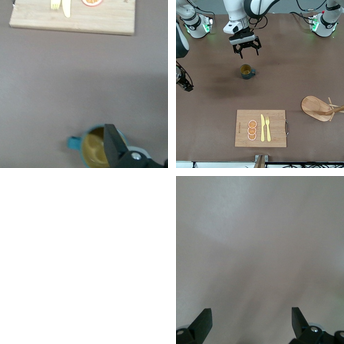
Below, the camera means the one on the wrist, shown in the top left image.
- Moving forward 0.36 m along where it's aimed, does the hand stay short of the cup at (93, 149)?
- no
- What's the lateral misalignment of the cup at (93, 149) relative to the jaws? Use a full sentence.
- Measured left/right from the fingertips, the cup at (93, 149) sits 0.075 m right.
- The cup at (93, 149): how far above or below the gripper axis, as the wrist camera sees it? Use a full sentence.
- Relative to where the jaws point in the wrist view, the cup at (93, 149) is 0.123 m down.
